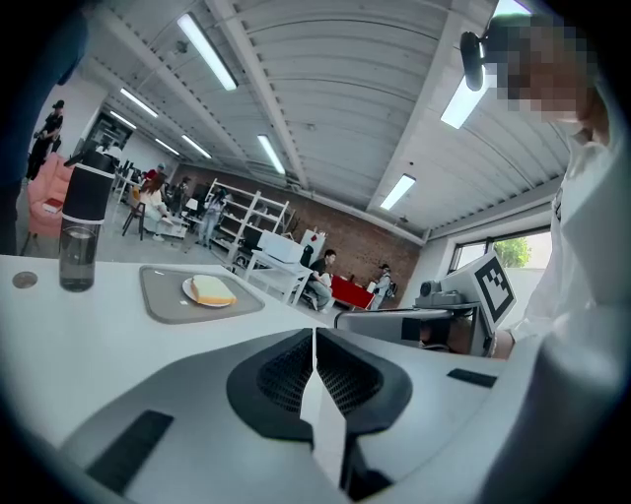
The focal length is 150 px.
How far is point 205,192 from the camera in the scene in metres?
4.865

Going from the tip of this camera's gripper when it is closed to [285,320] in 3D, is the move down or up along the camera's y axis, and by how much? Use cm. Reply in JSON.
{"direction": "down", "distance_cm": 21.2}

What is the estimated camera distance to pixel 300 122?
2.081 meters

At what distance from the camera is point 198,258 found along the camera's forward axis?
286.8cm

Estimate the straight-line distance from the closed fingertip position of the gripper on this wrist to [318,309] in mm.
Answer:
3168

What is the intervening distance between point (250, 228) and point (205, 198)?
101.25 inches

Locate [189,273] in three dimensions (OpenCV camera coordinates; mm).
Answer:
(-512, 63, 526)

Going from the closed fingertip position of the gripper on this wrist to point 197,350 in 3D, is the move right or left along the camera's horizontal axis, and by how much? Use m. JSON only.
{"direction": "left", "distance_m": 0.266}

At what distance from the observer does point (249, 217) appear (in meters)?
4.661

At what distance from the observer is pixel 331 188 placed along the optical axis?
163.19 inches

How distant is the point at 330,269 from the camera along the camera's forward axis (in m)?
4.437

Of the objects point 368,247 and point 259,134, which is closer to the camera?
point 259,134

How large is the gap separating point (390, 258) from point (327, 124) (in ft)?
12.472

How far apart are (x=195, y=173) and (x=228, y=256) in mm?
4792

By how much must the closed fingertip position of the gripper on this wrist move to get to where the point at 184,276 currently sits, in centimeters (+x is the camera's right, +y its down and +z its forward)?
(-52.0, 1.9, 38.6)

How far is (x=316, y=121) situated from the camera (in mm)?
1943

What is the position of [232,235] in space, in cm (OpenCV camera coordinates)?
(-270.1, -75.9, 469.5)

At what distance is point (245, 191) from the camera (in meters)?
4.502

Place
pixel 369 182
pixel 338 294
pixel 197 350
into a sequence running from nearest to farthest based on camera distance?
pixel 197 350
pixel 369 182
pixel 338 294

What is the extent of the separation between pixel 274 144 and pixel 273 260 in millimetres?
3135

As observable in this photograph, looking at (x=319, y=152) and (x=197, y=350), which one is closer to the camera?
(x=197, y=350)

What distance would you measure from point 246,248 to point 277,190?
7.673 ft

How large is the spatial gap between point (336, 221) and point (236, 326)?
14.506 ft

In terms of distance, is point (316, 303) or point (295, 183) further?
point (295, 183)

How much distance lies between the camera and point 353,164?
2733mm

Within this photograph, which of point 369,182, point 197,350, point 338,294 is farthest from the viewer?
point 338,294

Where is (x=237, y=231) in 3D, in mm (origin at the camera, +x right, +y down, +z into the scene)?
(-2474, -871, 4611)
